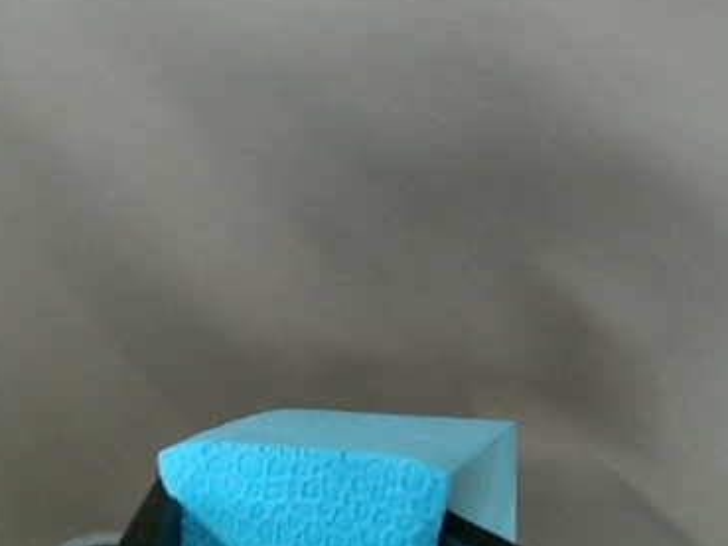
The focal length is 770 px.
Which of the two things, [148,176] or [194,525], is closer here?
[194,525]

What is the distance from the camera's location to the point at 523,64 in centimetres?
21.0

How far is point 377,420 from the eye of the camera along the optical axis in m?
0.177

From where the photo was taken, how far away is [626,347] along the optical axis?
20.4 cm

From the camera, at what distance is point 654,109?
0.649ft

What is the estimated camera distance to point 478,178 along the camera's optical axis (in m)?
0.216

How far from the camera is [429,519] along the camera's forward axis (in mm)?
126

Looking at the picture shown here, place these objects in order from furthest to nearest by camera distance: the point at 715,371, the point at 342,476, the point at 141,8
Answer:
the point at 141,8, the point at 715,371, the point at 342,476

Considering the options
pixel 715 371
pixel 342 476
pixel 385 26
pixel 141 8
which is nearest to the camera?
pixel 342 476

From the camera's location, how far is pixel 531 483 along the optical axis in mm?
215

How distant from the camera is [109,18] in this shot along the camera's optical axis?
10.26 inches

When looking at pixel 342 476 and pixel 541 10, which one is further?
pixel 541 10

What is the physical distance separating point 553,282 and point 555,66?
0.196ft

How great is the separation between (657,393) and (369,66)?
12.3 cm

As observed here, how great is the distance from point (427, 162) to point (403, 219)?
1.8cm

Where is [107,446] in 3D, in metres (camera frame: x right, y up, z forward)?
(-0.088, -0.059, 0.268)

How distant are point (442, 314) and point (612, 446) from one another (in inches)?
2.26

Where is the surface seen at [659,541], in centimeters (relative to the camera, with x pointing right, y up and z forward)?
(7.7, -7.0, 20.3)

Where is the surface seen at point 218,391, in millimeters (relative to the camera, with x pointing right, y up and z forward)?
(-47, -38, 251)

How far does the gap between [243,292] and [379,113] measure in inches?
2.82

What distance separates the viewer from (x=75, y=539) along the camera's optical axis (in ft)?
0.901

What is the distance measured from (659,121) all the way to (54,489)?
0.772 ft

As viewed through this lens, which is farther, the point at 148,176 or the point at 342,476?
the point at 148,176
